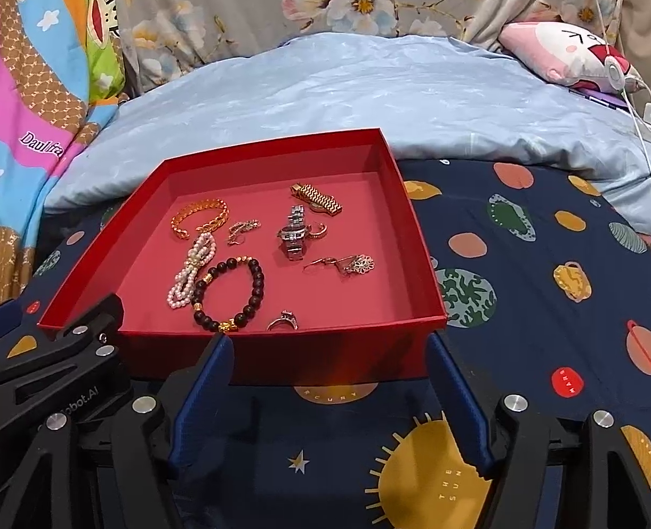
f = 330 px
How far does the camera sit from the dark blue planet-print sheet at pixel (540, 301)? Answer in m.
0.186 metres
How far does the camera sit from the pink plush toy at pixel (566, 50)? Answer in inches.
21.3 inches
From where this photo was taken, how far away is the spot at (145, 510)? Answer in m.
0.042 metres
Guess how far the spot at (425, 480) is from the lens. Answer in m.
0.122 metres
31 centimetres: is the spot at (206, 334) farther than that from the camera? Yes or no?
no
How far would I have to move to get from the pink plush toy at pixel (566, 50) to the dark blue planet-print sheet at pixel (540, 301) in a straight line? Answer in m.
0.824 metres
